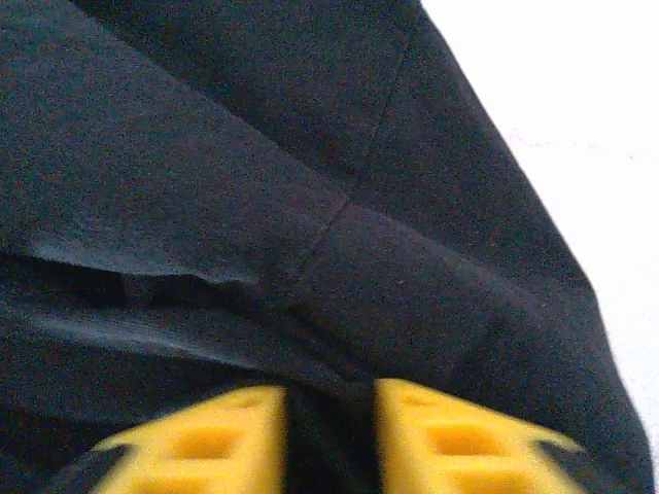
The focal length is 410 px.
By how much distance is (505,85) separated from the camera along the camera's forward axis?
16.8 centimetres

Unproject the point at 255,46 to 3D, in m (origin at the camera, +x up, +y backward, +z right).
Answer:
(0.070, -0.139, -0.024)

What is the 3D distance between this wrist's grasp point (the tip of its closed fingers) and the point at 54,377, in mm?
73

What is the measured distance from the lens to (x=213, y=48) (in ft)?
0.454

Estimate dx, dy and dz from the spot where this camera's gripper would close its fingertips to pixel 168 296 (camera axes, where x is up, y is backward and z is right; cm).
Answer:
(2.2, -1.6, -4.4)

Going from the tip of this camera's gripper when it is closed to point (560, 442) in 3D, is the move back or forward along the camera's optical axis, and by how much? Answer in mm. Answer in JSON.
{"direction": "back", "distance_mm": 30}

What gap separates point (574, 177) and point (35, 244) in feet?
0.613

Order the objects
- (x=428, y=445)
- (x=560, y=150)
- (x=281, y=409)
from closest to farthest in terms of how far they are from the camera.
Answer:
(x=428, y=445)
(x=281, y=409)
(x=560, y=150)

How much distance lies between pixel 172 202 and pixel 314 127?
0.189 feet

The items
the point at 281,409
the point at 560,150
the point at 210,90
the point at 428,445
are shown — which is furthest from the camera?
the point at 560,150

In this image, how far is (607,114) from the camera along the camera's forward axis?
163 millimetres

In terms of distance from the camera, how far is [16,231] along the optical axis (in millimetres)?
104

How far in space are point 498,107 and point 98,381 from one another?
0.566ft

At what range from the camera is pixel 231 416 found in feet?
0.239

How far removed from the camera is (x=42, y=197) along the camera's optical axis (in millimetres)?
104

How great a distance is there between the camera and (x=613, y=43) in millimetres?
167

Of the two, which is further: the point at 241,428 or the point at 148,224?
the point at 148,224

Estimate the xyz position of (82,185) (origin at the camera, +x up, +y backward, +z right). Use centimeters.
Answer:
(1.6, -10.3, -6.2)

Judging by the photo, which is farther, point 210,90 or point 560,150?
point 560,150

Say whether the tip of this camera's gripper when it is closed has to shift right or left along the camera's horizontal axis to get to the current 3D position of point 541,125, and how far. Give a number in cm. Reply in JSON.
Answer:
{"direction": "right", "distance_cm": 8.7}

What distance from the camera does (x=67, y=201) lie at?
103mm

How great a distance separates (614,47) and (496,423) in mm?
175

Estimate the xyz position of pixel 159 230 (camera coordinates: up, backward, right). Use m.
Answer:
(0.005, -0.101, -0.042)

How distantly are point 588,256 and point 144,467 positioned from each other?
16.5cm

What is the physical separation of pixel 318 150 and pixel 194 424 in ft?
0.307

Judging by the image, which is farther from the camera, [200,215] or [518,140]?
[518,140]

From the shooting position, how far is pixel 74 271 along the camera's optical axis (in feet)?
0.359
